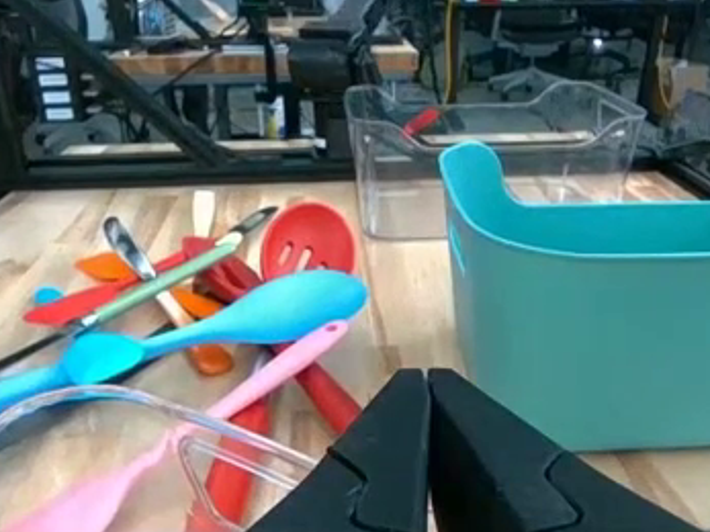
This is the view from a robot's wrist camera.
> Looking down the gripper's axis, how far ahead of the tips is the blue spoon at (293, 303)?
27.4 centimeters
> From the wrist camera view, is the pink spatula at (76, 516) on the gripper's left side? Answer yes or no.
yes
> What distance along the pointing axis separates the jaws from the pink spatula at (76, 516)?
14.3 centimeters
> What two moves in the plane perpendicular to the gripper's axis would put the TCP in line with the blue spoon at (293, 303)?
left by 5.9 centimeters, down by 9.0 centimeters
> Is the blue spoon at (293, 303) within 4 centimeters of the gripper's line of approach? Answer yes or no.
no
